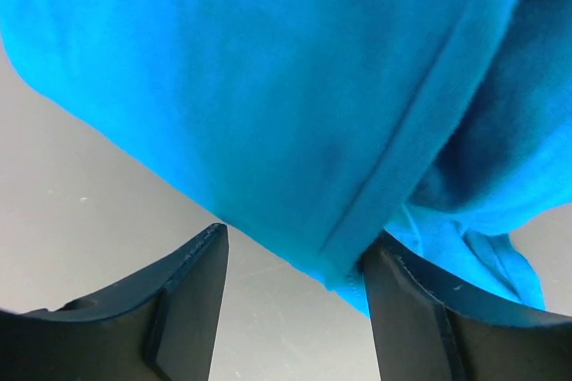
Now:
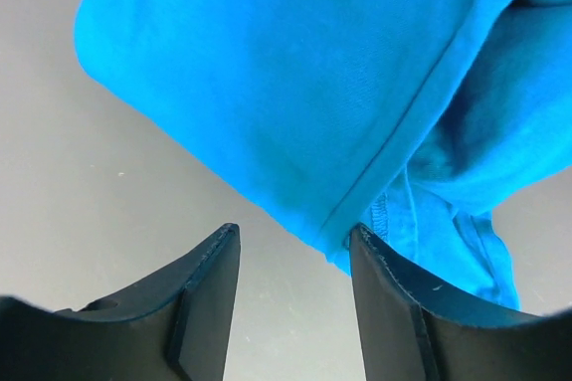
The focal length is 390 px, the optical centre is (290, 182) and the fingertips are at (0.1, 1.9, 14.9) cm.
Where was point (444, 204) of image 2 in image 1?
[451, 223]
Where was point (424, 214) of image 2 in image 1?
[429, 232]
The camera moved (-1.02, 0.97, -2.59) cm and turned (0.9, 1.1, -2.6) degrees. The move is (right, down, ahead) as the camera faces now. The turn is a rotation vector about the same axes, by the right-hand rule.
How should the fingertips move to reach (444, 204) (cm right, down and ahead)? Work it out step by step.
Same point in image 1: (451, 223)
Lens distortion: small
With the camera's turn undone = (451, 223) rotated by (-0.9, -1.1, 2.6) degrees = (440, 236)
Disparity in y = 236 - 204 = 32 px
Pixels from centre = 236 - 182 = 54 px
Depth = (focal length · move down - pixels from centre · move ahead) / disparity = (390 · 0.97 - 54 · (-2.59)) / 32 = (378.3 - (-139.86)) / 32 = 518.16 / 32 = 16.2 cm
Right of the camera = (x - centre x) · depth / focal length = (444 - 290) · 16.2 / 390 = 6.4 cm
Down from the camera = (y - centre y) · depth / focal length = (204 - 182) · 16.2 / 390 = 0.9 cm
From the fingertips = (right, down, depth) - fingertips = (6.4, 0.9, 16.2) - (0.1, 1.9, 14.9) = (6.3, -1.0, 1.3) cm
Between the fingers? no
